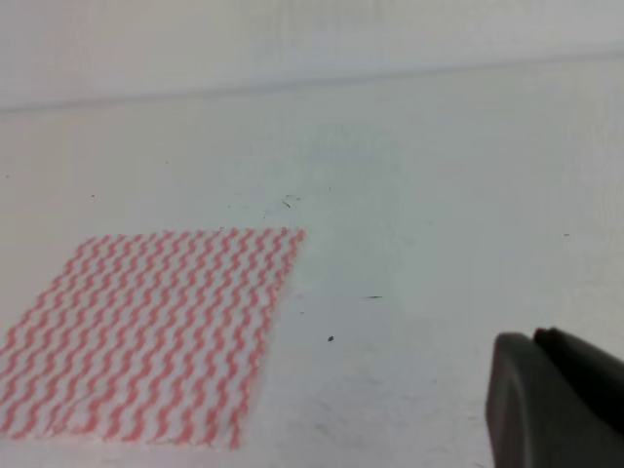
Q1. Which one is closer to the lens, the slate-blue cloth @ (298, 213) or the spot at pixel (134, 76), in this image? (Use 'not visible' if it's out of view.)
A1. not visible

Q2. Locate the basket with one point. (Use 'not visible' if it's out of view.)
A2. not visible

Q3. distance camera the spot at pixel (269, 232)
A3. 18.5 inches.

Q4. I need to know which is nearer the camera, the spot at pixel (302, 434) or the spot at pixel (572, 221).
A4. The spot at pixel (302, 434).

Q5. Point to the towel, then give the depth in inches. (Use 'not visible' if it's out of view.)
A5. (147, 332), 15.3 inches

